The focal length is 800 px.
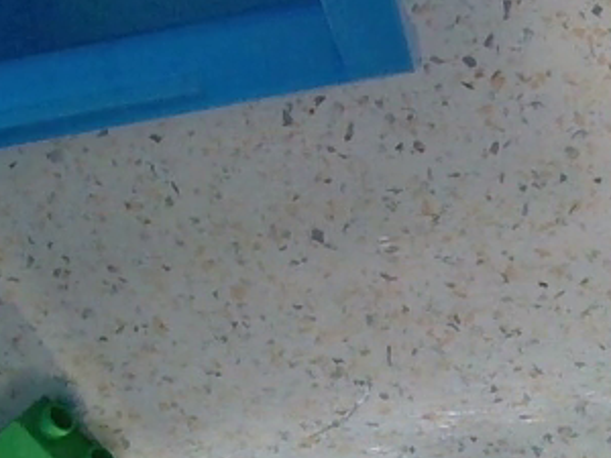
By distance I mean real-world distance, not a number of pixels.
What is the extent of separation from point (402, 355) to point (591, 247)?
0.188 feet

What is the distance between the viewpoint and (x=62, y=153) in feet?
0.715

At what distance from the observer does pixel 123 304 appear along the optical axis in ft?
0.734

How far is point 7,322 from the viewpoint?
231 millimetres

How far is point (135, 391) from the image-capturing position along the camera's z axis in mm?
229

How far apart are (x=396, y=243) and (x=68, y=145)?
8.9 cm

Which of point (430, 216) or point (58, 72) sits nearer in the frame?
point (58, 72)

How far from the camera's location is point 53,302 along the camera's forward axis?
0.227 meters

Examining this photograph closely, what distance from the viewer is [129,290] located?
0.222 metres

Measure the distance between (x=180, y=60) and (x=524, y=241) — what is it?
0.324 ft

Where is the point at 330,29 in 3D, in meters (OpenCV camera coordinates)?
(0.004, -0.032, 0.129)

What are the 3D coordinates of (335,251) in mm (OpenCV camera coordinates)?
(8, 6, 210)

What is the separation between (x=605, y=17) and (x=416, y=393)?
109mm

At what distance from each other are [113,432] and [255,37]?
133 millimetres

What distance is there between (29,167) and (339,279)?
86 mm

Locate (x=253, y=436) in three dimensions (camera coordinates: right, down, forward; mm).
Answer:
(-14, 57, 225)

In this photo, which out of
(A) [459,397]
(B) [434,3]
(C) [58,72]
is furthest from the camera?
(A) [459,397]

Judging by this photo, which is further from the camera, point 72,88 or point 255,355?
point 255,355

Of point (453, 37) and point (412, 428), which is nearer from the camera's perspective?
point (453, 37)

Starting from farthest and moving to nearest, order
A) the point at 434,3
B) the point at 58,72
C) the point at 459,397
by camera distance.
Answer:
1. the point at 459,397
2. the point at 434,3
3. the point at 58,72

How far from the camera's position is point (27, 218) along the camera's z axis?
22.3 cm

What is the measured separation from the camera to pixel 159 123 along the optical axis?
0.692 ft

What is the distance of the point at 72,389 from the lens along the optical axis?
232mm
